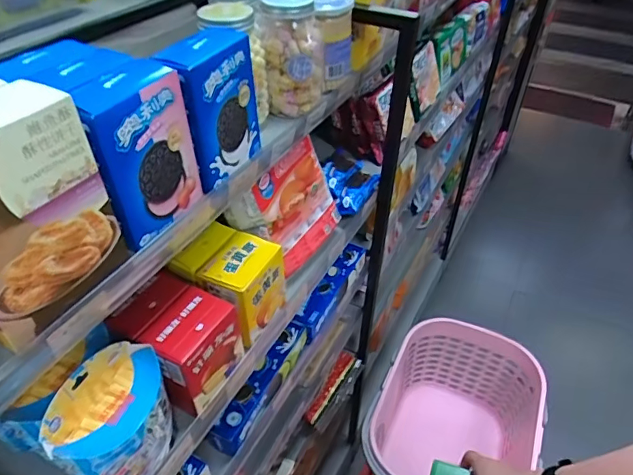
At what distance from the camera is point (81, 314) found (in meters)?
0.39

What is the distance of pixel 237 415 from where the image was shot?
0.67m

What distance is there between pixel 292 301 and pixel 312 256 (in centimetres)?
7.4

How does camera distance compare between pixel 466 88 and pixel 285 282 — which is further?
pixel 466 88

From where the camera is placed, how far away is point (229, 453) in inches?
26.43

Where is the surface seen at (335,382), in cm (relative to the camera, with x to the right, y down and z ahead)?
(4.4, 32.7, 108.9)

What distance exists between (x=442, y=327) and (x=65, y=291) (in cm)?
90.7

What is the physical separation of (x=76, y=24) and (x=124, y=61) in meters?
0.37

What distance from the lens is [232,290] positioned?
21.02 inches

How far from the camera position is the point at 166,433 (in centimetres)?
48.0

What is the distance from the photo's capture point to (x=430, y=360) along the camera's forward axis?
115.9 centimetres

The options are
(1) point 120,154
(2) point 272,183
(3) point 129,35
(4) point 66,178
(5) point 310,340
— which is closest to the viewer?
(4) point 66,178

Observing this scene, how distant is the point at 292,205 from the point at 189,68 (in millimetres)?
263

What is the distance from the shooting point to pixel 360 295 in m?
1.11

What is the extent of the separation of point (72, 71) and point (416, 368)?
998 millimetres

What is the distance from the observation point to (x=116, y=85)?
1.235 feet

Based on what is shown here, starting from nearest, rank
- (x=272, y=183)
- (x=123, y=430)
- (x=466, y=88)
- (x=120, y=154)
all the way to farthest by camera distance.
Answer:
1. (x=120, y=154)
2. (x=123, y=430)
3. (x=272, y=183)
4. (x=466, y=88)

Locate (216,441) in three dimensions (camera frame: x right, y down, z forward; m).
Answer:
(-0.138, 0.281, 0.666)

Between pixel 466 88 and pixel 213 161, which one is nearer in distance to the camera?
pixel 213 161

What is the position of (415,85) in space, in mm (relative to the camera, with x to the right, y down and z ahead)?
(193, -295, 939)

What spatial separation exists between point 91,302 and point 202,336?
0.13 metres

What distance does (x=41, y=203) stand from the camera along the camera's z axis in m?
0.33

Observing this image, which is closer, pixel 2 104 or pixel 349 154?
pixel 2 104
